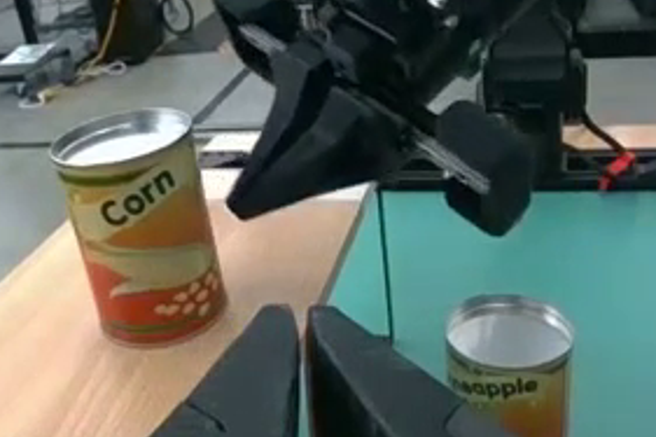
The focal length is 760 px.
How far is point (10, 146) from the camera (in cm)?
362.4
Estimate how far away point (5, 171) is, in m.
3.318
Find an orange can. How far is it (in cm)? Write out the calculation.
Pixel: (512, 335)
Endpoints: (448, 371), (569, 379)
Apparent size = sqrt((569 - 448)^2 + (379 - 371)^2) = 121 px
Real size: about 6.1 cm
Distance from the camera = focal length * real size / apparent size = 760 * 6.1 / 121 = 38.3 cm
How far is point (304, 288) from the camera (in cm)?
39.2
